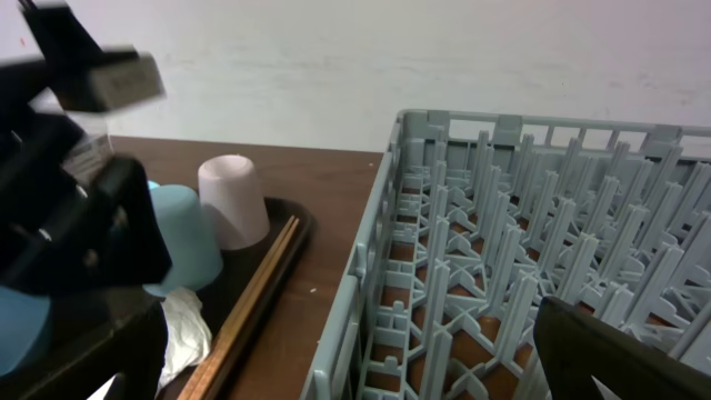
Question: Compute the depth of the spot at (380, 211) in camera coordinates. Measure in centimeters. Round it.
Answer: 29 cm

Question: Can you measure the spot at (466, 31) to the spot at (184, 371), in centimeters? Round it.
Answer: 52 cm

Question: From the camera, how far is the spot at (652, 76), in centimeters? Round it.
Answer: 50 cm

